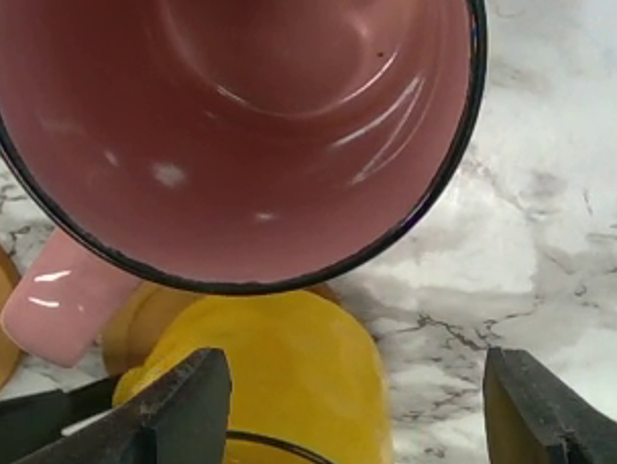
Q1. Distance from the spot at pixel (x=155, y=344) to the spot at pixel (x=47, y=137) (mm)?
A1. About 146 millimetres.

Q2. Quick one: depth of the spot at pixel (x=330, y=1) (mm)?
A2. About 238 millimetres.

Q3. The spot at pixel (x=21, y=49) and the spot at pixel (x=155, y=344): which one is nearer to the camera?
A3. The spot at pixel (x=21, y=49).

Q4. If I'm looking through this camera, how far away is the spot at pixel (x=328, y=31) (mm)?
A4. About 241 millimetres.

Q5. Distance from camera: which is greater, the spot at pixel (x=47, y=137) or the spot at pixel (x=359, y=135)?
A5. The spot at pixel (x=359, y=135).

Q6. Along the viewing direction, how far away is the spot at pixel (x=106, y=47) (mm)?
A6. About 190 millimetres.

